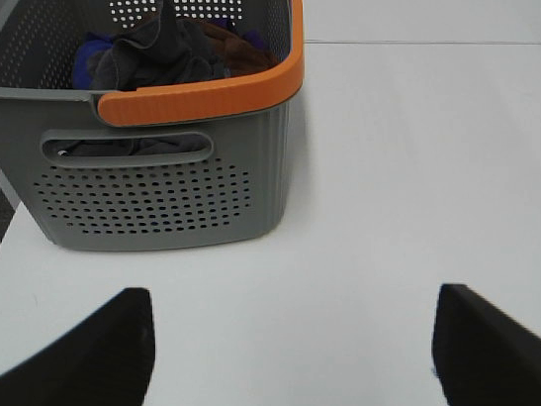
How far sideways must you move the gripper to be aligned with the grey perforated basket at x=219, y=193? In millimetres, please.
left by 58 millimetres

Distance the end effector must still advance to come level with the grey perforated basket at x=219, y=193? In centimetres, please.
28.3 centimetres

